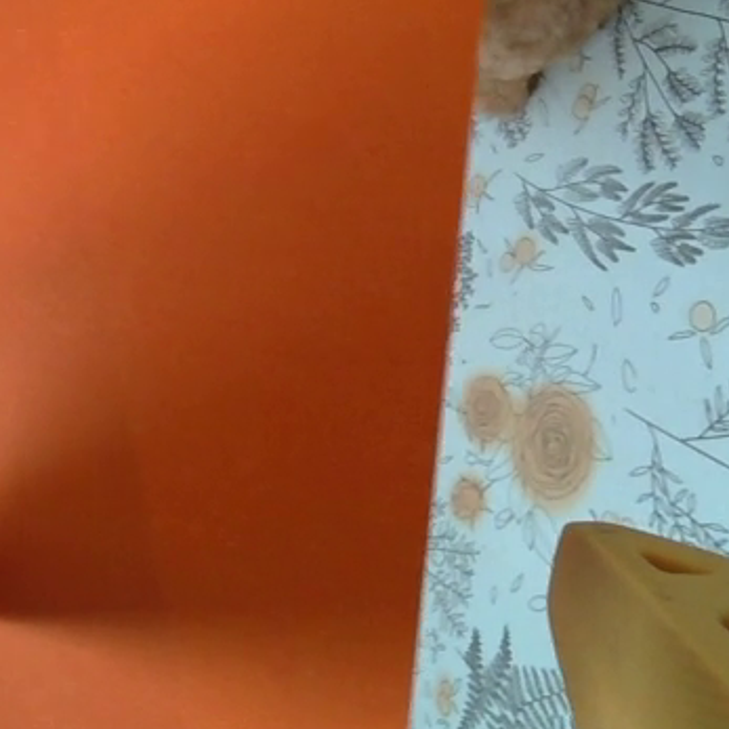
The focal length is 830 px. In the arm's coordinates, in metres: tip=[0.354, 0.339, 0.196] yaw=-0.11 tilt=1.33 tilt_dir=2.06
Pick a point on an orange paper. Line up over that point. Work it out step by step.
Orange paper: at (76, 64)
Going straight down, the gripper lands at: (267, 565)
Offset right in the image ≈ 0.024 m, after correcting for the viewing angle (in raw pixels, the point is left of the landing spot)
Offset up in the image ≈ 0.044 m
Image right, in the arm's axes = (cos(yaw), sin(yaw)) = (cos(-0.11), sin(-0.11)) = (0.994, -0.110)
Image up, in the arm's axes = (-sin(yaw), cos(yaw)) = (0.110, 0.994)
Move = offset right · image right + offset up · image up = 0.024 · (0.994, -0.110) + 0.044 · (0.110, 0.994) = (0.029, 0.041) m
Goal = tip + move = (0.354, 0.339) + (0.029, 0.041) = (0.383, 0.380) m
Distance to move = √(0.029² + 0.041²) = 0.050 m
Lined up to begin with (within 0.02 m)? 0.050 ≥ 0.02, so no
